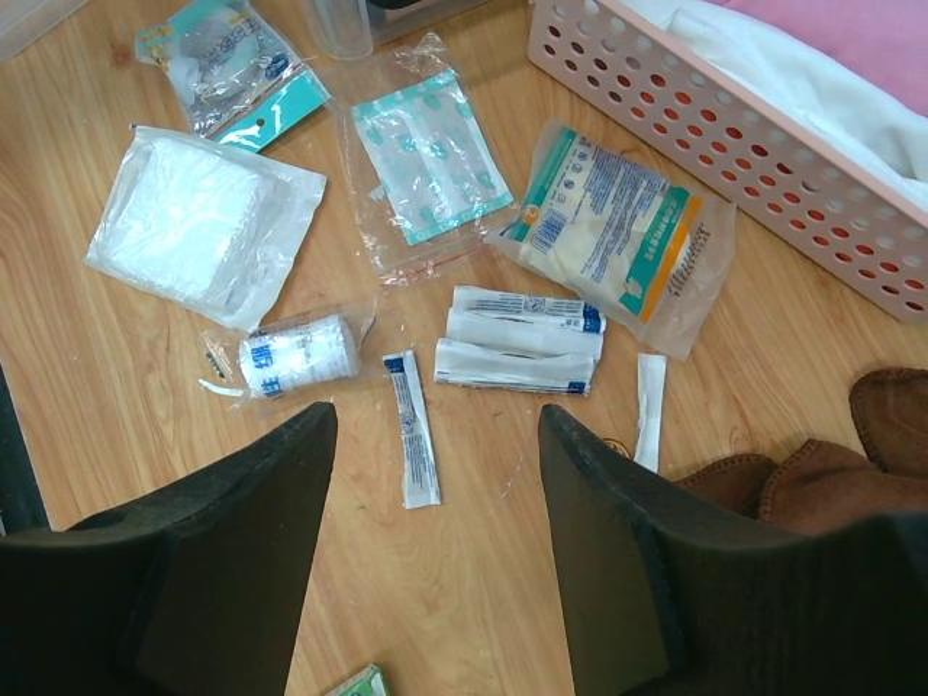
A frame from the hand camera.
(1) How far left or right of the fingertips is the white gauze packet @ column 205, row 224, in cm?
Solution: Looks like 13.0 cm left.
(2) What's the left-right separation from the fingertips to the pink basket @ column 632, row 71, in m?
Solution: Just about 0.092 m right.
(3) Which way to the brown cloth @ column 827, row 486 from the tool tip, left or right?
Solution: Confirmed: right.
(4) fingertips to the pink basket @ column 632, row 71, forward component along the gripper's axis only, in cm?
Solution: That'd be 20.1 cm.
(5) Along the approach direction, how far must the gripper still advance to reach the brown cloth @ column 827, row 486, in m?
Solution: Something like 0.044 m.
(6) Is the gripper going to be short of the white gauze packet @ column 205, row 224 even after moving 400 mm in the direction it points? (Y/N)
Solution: N
